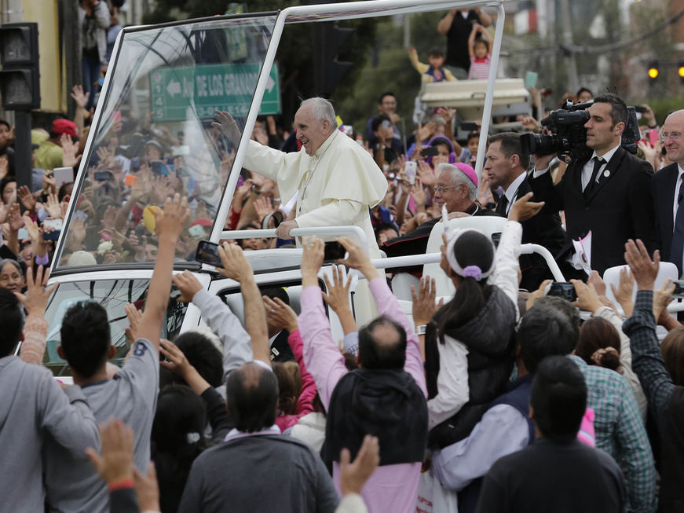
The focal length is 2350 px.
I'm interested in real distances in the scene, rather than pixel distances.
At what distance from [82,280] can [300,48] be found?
29758mm

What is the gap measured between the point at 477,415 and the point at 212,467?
70.2 inches

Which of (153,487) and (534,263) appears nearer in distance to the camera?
(153,487)

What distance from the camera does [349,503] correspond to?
22.4 ft

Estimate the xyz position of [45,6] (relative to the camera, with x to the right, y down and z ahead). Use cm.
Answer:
(-422, -355, 3344)

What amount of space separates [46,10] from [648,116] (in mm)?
12904

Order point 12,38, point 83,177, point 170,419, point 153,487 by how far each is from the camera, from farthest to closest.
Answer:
point 12,38 → point 83,177 → point 170,419 → point 153,487

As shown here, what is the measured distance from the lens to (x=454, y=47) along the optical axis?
1212 inches

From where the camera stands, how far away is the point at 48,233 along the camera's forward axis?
56.9ft

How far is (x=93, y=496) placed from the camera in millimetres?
8783

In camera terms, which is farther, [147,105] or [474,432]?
[147,105]

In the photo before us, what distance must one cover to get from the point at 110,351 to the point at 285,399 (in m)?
1.14

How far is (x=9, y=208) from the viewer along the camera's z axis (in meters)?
19.0

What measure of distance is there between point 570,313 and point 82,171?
15.6ft

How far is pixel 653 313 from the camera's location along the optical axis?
996cm

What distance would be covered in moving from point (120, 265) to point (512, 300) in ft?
12.1

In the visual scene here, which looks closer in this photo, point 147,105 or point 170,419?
point 170,419

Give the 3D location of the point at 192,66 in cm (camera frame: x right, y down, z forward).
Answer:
(-89, -114, 1407)

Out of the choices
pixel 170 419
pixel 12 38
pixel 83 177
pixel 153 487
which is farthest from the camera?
pixel 12 38

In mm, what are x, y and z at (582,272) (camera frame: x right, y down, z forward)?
(1524, 105, 14932)

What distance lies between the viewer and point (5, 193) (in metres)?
21.7

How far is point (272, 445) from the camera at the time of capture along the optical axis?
8.07 m

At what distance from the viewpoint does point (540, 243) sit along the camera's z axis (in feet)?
51.1
